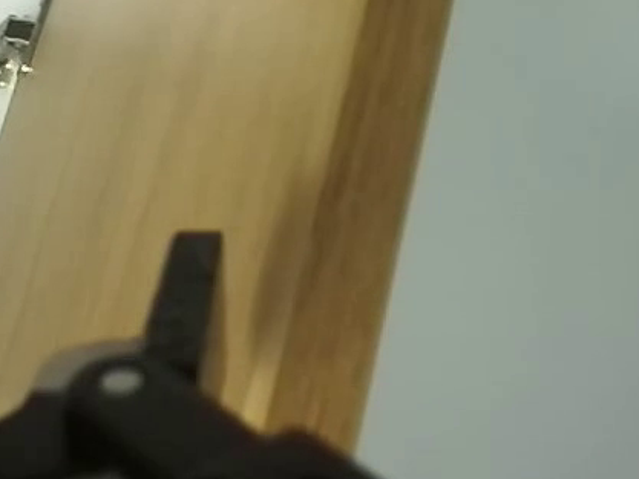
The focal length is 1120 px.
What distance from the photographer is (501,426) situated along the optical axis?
1.270 metres

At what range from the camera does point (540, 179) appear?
4.277 ft

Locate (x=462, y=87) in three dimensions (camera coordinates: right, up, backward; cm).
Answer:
(15.8, 16.9, -124.1)

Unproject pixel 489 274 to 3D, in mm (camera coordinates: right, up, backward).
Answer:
(189, -38, -1265)

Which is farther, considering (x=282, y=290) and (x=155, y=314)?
(x=282, y=290)

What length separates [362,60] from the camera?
17.4 centimetres

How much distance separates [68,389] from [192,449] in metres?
0.018

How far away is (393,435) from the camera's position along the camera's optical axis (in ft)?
3.924

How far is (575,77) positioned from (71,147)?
1043 mm

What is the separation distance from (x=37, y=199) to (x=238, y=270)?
242 mm

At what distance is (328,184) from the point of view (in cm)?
16.9

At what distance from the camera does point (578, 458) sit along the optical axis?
1330 millimetres

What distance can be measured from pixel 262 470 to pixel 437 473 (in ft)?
3.801

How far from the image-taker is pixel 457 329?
48.89 inches

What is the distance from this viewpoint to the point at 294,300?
0.165 metres

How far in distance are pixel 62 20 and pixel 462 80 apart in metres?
0.785

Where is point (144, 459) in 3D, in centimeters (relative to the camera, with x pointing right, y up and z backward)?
(-1.6, -2.0, -10.5)

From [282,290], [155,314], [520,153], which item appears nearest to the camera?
[155,314]

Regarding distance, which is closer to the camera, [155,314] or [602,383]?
[155,314]

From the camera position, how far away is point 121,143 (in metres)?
0.305

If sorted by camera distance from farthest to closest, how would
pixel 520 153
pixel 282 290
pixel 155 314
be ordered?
pixel 520 153
pixel 282 290
pixel 155 314

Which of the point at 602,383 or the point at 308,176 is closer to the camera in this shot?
the point at 308,176

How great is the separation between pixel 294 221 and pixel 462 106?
1.091 meters
